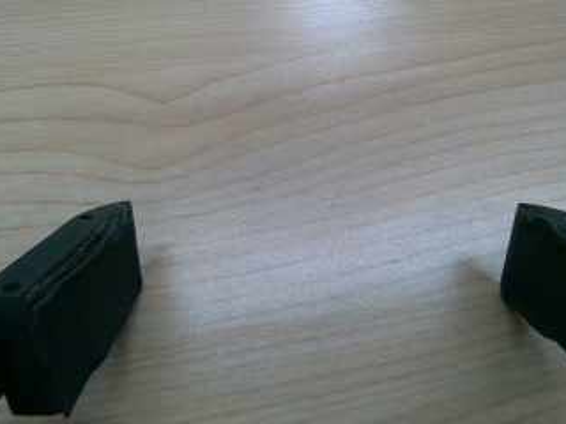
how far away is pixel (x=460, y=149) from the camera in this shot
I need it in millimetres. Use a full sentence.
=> Pixel (x=460, y=149) lies at roughly 114 millimetres from the camera.
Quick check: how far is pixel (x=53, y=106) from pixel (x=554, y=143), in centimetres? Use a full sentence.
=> The distance of pixel (x=53, y=106) from pixel (x=554, y=143) is about 15.5 centimetres.
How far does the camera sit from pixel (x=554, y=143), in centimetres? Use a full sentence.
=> Pixel (x=554, y=143) is at a depth of 11.4 centimetres.
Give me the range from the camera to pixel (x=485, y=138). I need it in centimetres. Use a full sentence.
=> Pixel (x=485, y=138) is at a depth of 11.5 centimetres.
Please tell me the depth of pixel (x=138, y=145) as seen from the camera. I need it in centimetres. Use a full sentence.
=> The distance between the lens and pixel (x=138, y=145) is 11.4 centimetres.
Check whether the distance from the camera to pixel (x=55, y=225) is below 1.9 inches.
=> No.
